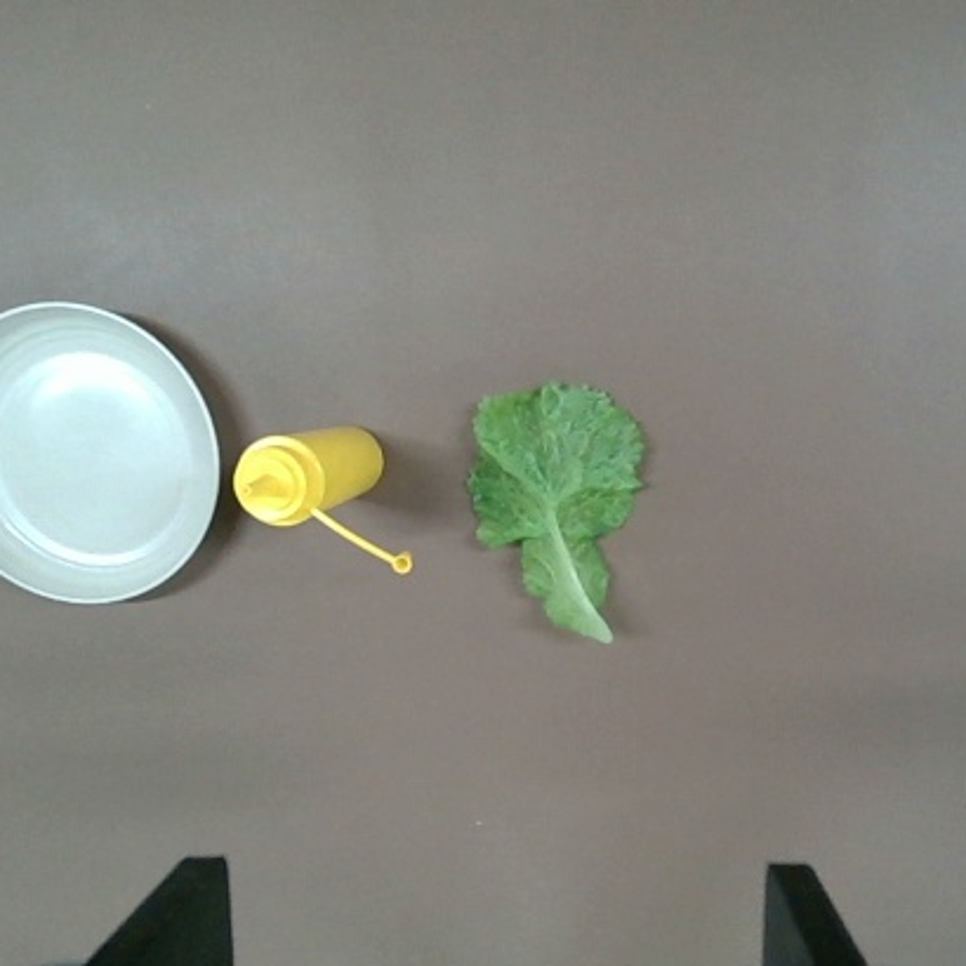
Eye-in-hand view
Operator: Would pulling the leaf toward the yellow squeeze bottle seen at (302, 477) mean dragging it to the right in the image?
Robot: No
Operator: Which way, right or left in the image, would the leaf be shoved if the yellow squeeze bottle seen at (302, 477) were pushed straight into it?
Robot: Right
